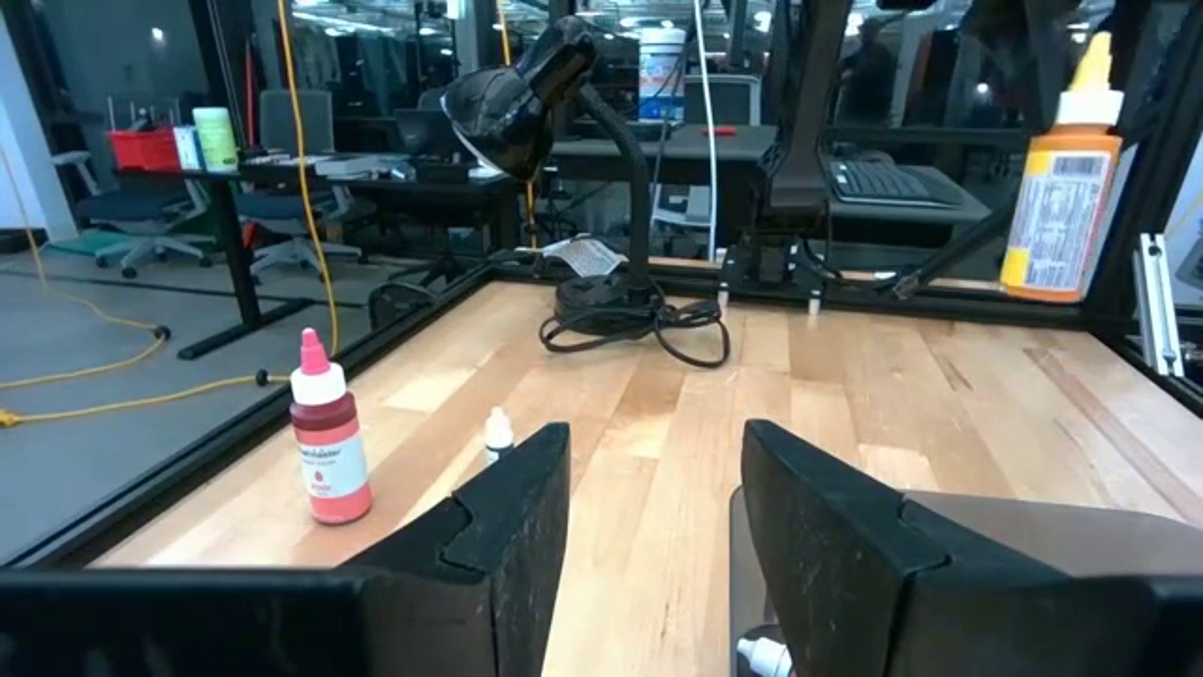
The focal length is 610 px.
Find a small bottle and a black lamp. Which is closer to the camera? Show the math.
Small bottle: at (324, 420), depth ≈ 34.0 cm
Black lamp: at (499, 100), depth ≈ 61.0 cm
Comparison: 34.0 < 61.0
Closer to the camera: small bottle
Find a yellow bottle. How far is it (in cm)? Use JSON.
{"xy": [1076, 151], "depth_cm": 28.8}
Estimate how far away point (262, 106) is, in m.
3.306
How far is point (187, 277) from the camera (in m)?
3.601
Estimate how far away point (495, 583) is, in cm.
5.7
